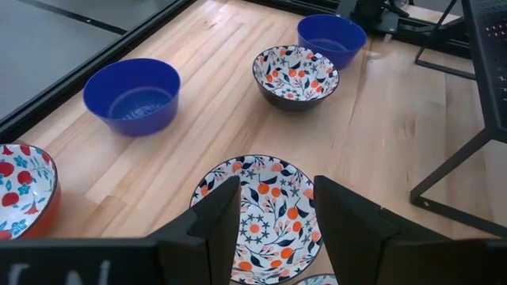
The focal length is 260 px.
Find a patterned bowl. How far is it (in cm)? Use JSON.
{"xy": [296, 76], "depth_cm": 39.8}
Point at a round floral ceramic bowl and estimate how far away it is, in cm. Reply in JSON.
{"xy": [279, 244], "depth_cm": 25.2}
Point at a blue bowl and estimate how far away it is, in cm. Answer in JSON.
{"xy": [131, 92], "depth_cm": 37.8}
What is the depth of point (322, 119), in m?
0.375
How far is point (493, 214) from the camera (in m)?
0.300
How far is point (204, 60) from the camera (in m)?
0.442
